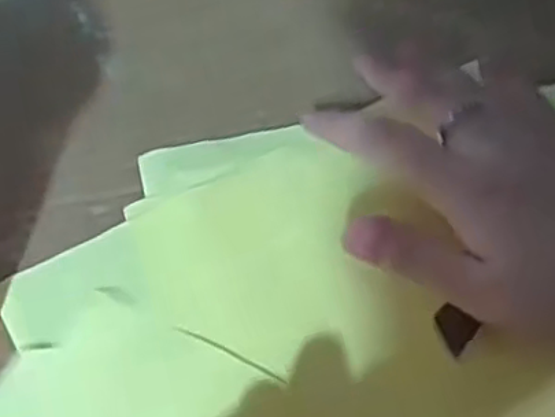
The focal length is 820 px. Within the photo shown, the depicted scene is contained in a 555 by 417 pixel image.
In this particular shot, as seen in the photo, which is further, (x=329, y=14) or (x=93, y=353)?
(x=329, y=14)

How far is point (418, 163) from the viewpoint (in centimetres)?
34.5

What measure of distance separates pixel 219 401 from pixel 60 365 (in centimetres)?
6.9

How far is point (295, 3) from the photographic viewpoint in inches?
18.39

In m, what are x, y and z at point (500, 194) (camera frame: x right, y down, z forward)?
(0.087, -0.005, 0.332)

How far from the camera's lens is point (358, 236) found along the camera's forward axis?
0.332 m

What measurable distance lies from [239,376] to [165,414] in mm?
35

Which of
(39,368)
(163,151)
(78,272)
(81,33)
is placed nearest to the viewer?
(39,368)

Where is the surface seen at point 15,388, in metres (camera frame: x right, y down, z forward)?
(-0.109, 0.075, 0.325)

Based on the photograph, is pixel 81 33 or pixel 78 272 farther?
pixel 81 33

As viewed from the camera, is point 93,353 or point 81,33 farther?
point 81,33

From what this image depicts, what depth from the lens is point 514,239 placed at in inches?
12.71

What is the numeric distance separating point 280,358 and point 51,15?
0.805 ft

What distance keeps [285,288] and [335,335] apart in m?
0.030

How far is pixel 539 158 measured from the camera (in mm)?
345

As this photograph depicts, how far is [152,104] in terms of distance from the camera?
0.429m

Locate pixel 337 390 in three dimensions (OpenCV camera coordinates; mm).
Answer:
(24, 76, 341)

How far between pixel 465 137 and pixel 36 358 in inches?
7.96

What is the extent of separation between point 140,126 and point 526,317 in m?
0.213

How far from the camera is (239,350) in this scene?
1.137ft

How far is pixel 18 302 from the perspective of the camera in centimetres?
35.8

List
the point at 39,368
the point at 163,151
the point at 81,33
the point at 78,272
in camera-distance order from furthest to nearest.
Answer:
the point at 81,33, the point at 163,151, the point at 78,272, the point at 39,368

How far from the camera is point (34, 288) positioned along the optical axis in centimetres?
36.3
